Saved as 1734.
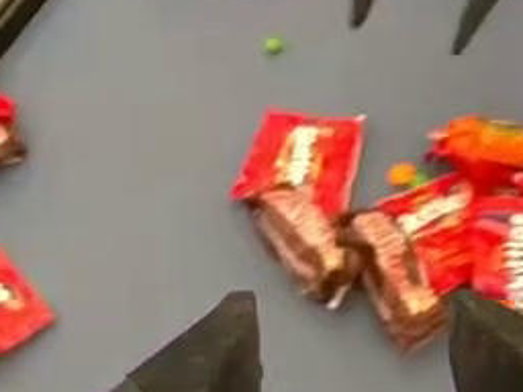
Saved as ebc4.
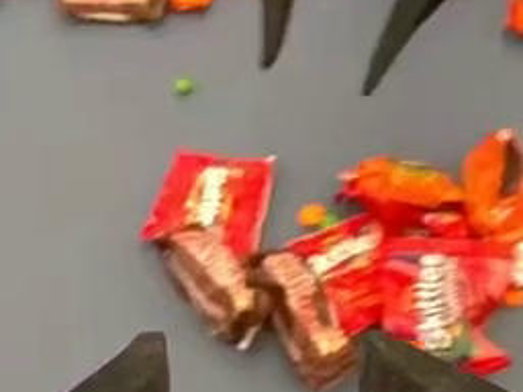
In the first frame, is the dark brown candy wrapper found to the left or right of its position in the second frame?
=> right
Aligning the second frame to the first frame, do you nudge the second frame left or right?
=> right
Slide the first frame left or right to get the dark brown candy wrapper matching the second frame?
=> left
